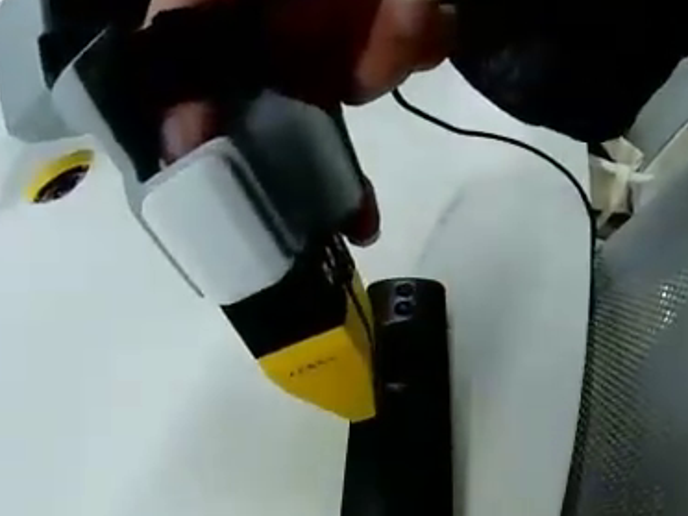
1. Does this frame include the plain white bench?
yes
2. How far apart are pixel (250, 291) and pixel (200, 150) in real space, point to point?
0.03 m
